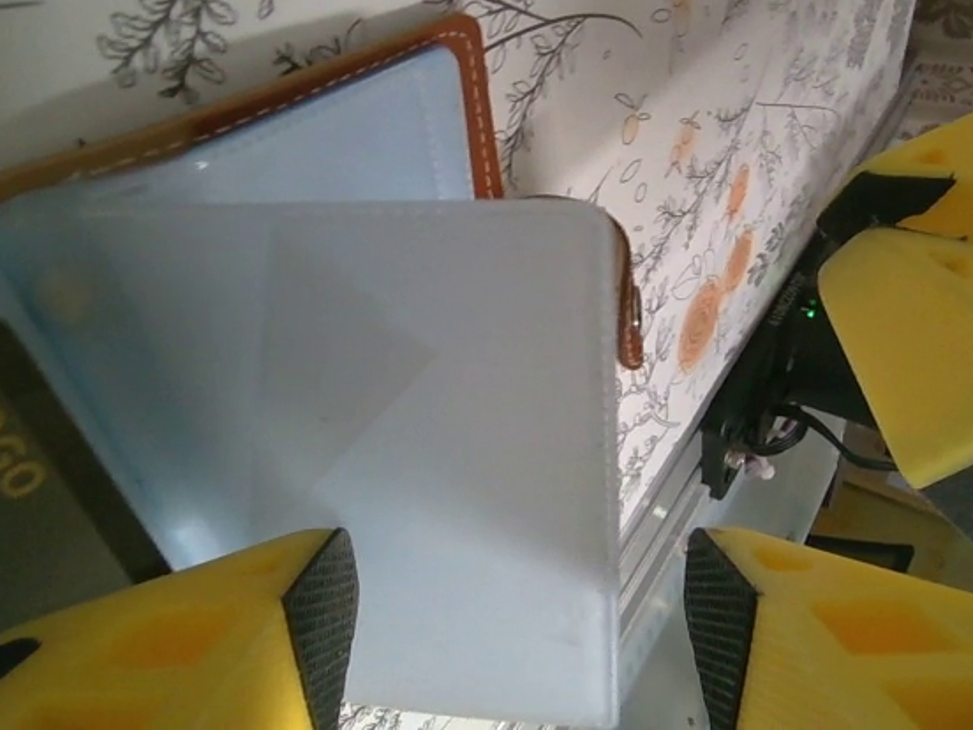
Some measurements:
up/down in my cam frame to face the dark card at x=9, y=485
up
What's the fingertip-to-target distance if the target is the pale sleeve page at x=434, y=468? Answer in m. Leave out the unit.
0.019
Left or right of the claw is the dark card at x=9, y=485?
left
